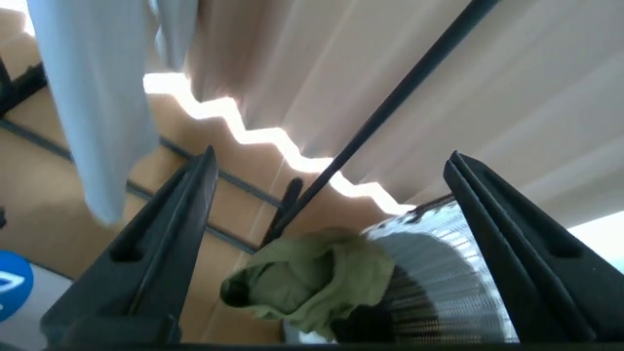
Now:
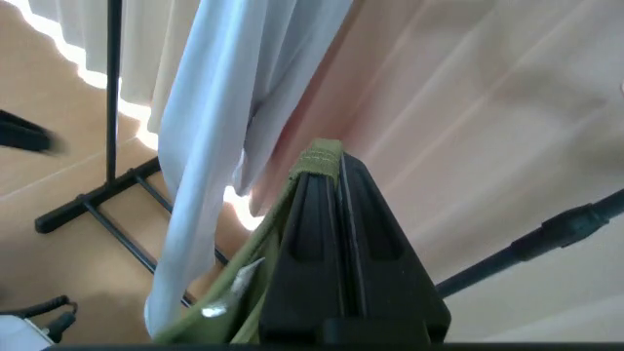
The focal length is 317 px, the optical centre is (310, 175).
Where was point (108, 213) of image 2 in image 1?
[20, 119]
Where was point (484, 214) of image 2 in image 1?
[442, 25]
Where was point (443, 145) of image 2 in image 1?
out of view
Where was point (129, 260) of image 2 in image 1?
[67, 166]
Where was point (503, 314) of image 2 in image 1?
[466, 142]
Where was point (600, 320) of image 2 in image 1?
[553, 121]
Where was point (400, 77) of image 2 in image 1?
out of view
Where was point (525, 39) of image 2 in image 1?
out of view
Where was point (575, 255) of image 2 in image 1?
[534, 52]
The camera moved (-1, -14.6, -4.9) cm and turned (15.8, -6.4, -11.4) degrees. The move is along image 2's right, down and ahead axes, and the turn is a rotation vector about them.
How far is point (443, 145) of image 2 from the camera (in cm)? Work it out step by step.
In image 1: out of view, so can't triangulate
Depth ≈ 61.9 cm
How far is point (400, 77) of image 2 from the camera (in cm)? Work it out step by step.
In image 1: out of view, so can't triangulate
Depth ≈ 56.9 cm
